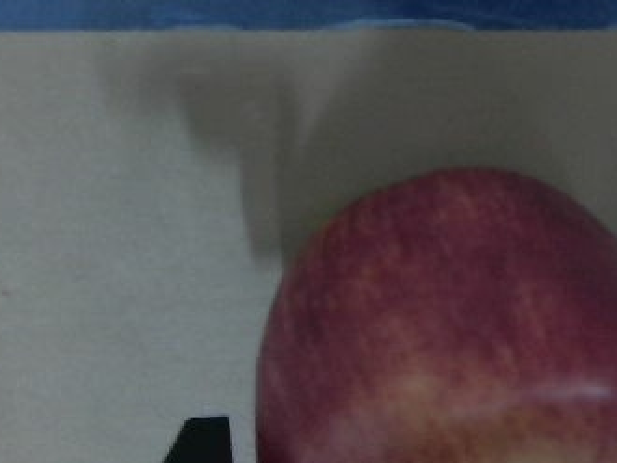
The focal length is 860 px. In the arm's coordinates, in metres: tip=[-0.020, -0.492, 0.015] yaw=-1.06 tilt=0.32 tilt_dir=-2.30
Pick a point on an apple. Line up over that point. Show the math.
Apple: at (482, 396)
Spot straight below the gripper: (469, 346)
Offset right in the image ≈ -0.008 m
Offset up in the image ≈ 0.040 m, ignoring height (the point only appears below the landing spot because of the viewpoint)
Image right, in the arm's axes = (cos(yaw), sin(yaw)) = (cos(-1.06), sin(-1.06)) = (0.489, -0.872)
Image up, in the arm's axes = (-sin(yaw), cos(yaw)) = (0.872, 0.489)
Move = offset right · image right + offset up · image up = -0.008 · (0.489, -0.872) + 0.040 · (0.872, 0.489) = (0.031, 0.027) m
New position = tip + move = (-0.020, -0.492) + (0.031, 0.027) = (0.011, -0.465) m
Length of the move = √(0.031² + 0.027²) = 0.041 m
Lined up to begin with (within 0.02 m)? 0.041 ≥ 0.02, so no
